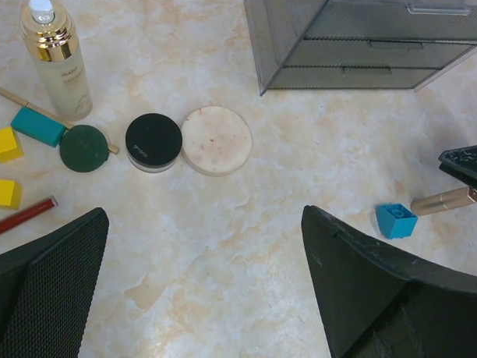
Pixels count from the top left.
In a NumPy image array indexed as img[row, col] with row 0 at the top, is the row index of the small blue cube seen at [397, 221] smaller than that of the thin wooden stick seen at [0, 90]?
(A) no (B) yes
(A)
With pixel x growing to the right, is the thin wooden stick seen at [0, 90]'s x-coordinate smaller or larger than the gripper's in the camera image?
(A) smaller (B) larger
(A)
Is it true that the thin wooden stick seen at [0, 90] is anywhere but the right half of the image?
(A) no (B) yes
(B)
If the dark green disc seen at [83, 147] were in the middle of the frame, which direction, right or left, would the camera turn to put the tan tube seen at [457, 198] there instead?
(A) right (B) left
(A)
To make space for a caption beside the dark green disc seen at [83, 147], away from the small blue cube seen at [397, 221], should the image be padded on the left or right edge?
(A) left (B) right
(A)
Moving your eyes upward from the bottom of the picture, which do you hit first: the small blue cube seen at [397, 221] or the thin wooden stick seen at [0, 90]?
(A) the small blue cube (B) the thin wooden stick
(A)
